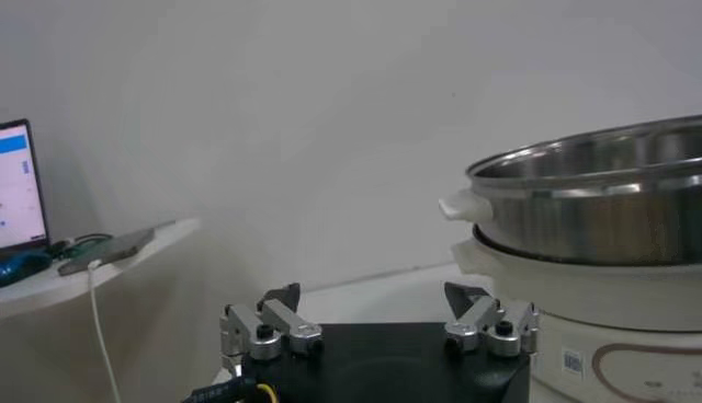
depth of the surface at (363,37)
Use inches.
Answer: I'd estimate 26 in.
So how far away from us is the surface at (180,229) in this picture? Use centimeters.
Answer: Close to 60 cm.
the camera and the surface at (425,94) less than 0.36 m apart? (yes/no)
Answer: no
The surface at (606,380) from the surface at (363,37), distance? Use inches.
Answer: Roughly 24 in.
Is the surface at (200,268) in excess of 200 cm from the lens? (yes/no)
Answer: no
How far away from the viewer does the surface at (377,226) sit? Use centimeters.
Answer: Roughly 73 cm.
